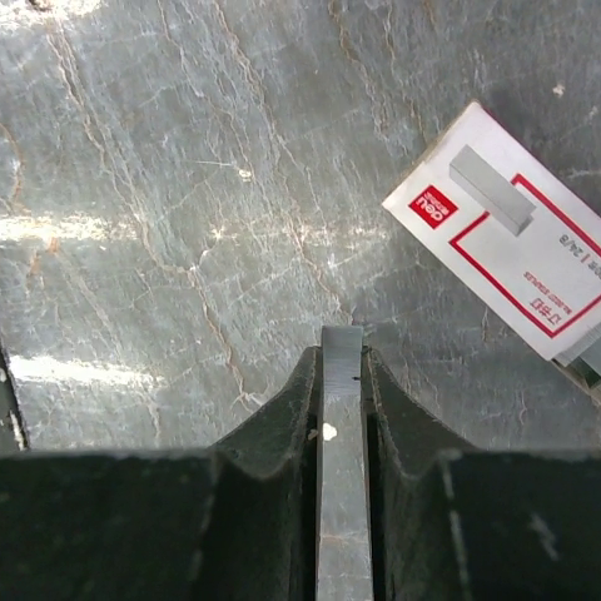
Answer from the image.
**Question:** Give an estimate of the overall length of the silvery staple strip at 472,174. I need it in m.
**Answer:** 0.026

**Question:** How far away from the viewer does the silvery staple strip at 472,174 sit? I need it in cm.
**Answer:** 12.4

